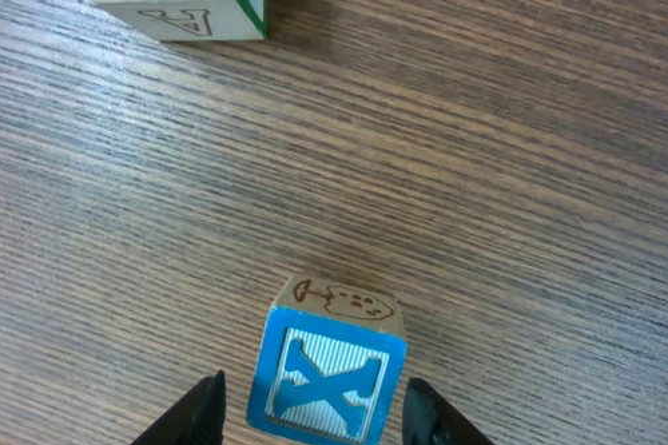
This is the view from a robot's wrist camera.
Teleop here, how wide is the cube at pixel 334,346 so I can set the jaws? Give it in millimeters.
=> 27 mm
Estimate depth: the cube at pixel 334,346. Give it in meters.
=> 0.08 m
